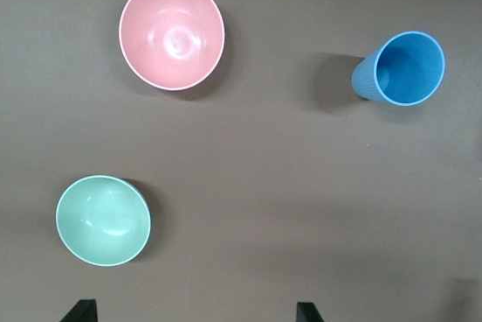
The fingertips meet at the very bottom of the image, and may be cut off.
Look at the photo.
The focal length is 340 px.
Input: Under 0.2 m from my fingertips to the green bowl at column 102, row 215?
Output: No
